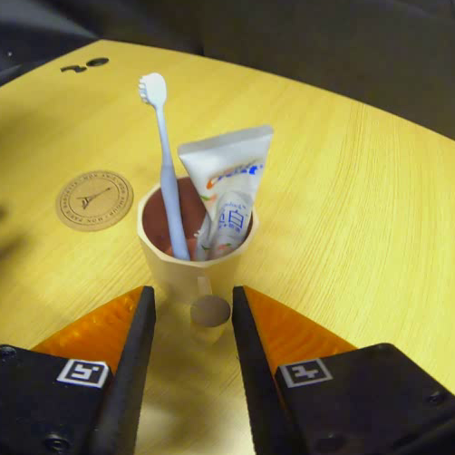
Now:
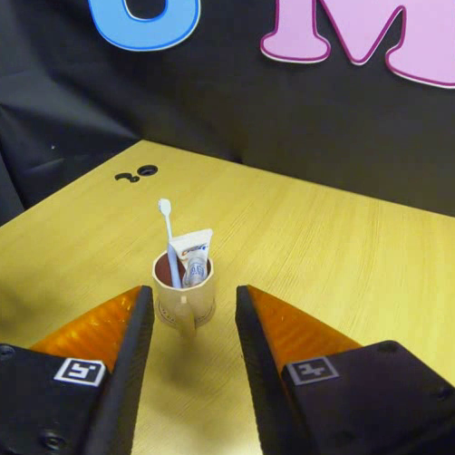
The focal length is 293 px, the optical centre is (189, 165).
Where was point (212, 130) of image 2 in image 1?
[166, 19]
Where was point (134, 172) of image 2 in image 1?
[83, 64]
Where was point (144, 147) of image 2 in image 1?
[101, 44]
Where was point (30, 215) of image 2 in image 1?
out of view
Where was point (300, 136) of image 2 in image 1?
[263, 17]
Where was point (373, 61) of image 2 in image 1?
out of view
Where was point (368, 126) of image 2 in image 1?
[343, 3]
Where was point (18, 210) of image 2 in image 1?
out of view
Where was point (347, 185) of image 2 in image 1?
[322, 81]
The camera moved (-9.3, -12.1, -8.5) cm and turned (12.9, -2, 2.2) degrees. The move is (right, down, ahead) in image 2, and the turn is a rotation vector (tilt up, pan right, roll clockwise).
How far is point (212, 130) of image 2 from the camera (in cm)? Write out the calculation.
Same point in image 1: (166, 19)
Lens distortion: too large to triangulate
Estimated depth ≈ 69.0 cm
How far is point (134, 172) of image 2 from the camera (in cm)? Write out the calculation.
Same point in image 1: (83, 64)
Lens distortion: too large to triangulate
Estimated depth ≈ 76.8 cm
